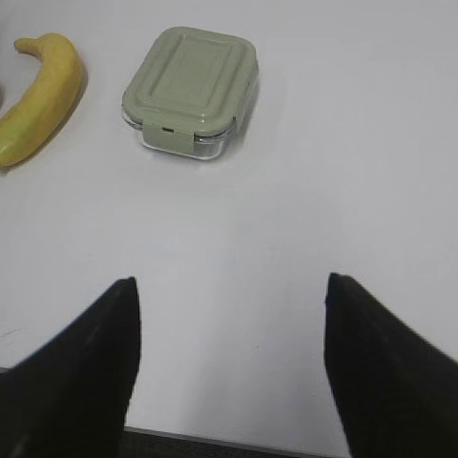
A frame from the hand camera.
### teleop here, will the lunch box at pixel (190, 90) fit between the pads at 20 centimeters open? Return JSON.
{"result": true}

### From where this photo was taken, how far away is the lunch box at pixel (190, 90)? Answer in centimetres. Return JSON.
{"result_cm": 42.5}

